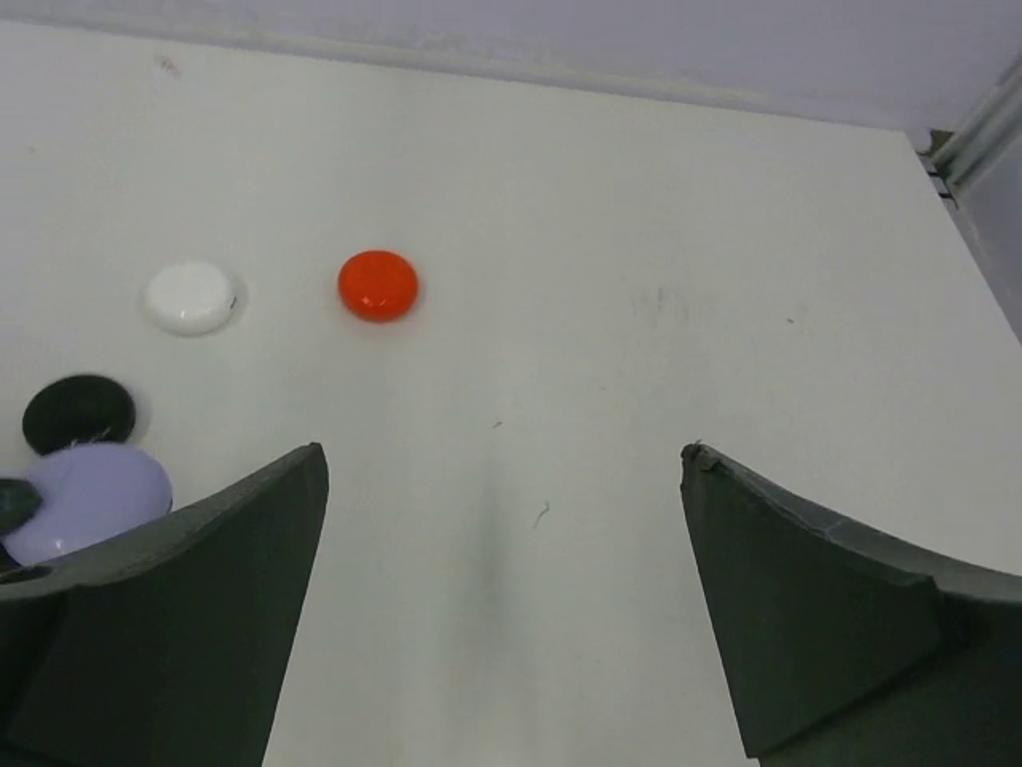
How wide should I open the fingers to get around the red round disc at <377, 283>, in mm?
About 48 mm.
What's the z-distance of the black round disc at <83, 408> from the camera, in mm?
Maybe 310 mm.
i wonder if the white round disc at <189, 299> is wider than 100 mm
no
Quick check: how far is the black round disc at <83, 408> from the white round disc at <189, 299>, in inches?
Roughly 3.2 in.
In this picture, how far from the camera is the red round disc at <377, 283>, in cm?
The red round disc at <377, 283> sits about 37.7 cm away.
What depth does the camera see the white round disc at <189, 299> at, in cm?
Maybe 35.4 cm.
